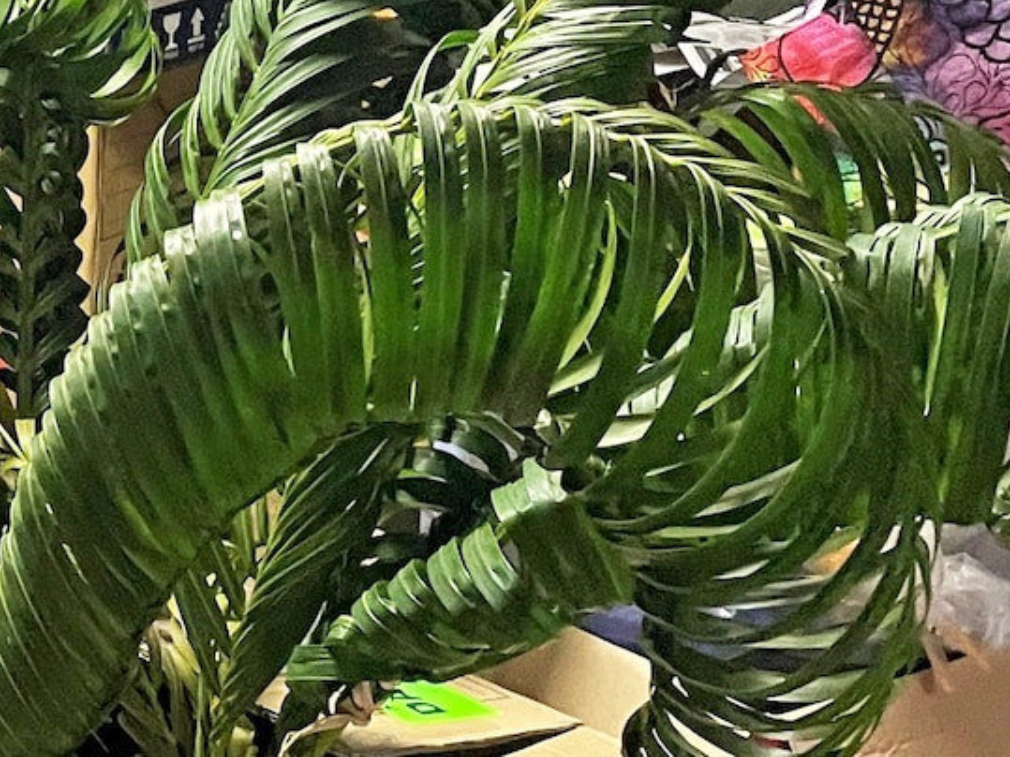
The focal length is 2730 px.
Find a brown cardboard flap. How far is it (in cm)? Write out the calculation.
Position in the image: (581, 679)
Opposite edges: (486, 671), (651, 692)
Apparent size = √((651 - 486)² + (692 - 671)²) = 166 px
Real size ≈ 18.0 cm
Distance from the camera = focal length · real size / apparent size = 2730 · 18.0 / 166 = 296.0 cm
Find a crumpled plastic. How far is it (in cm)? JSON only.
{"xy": [982, 591], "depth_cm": 305.0}
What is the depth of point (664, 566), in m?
2.204
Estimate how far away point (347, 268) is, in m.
2.133
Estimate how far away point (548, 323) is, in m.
2.131
